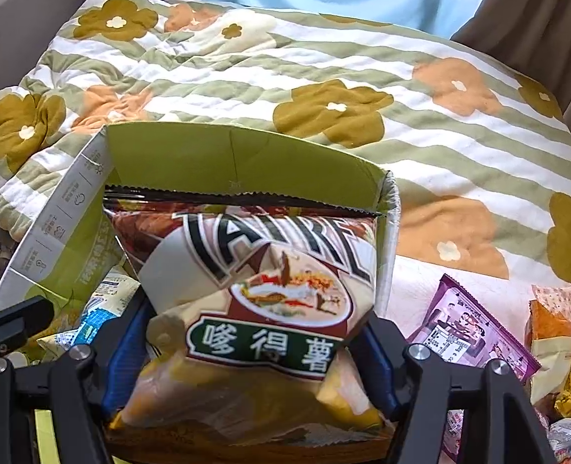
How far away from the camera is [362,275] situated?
0.293ft

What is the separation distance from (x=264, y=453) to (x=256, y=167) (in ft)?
0.656

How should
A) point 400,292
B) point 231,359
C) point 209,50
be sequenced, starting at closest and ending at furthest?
point 231,359
point 400,292
point 209,50

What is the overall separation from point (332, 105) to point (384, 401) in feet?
2.247

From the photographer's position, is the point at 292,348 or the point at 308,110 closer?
the point at 292,348

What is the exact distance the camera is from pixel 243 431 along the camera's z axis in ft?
0.232

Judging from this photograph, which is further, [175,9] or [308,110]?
[175,9]

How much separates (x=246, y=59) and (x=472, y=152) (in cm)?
64.8

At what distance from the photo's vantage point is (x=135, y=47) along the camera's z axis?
29.51 inches

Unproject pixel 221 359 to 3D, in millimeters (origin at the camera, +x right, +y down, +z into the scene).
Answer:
(-14, 30, 66)

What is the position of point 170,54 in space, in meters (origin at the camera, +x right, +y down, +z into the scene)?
(-0.346, -0.554, 0.783)

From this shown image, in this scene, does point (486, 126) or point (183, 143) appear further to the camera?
point (486, 126)

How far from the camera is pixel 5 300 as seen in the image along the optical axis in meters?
0.160

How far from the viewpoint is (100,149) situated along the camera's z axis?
9.01 inches

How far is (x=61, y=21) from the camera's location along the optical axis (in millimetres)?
729

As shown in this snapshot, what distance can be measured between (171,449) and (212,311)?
0.047 m

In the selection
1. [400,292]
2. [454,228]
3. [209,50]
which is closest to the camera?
[400,292]

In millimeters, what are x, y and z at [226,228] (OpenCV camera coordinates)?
(-17, -1, 87)

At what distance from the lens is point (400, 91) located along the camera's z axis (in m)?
0.688

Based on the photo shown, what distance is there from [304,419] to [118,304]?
198 mm

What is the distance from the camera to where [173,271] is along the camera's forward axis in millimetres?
84

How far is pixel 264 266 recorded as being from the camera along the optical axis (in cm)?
8.3

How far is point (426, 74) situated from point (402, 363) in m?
0.887
